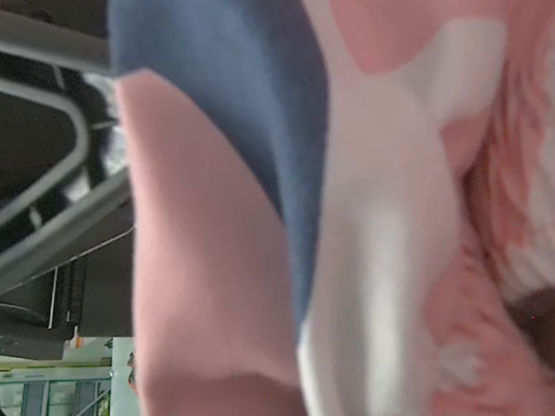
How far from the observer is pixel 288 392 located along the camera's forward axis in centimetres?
7.6

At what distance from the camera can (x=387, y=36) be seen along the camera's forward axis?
6.3 centimetres

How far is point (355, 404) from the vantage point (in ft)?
0.225

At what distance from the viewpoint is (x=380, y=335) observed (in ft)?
0.219

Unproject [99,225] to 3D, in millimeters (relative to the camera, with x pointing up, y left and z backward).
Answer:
(-3, 32, -103)

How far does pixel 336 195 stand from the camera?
63mm

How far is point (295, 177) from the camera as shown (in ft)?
0.208

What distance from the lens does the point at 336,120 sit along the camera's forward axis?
0.204 feet

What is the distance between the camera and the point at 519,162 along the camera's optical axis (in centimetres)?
7.0

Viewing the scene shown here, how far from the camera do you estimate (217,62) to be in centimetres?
6.4

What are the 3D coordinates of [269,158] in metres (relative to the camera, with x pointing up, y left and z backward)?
(0.006, 0.001, -0.067)
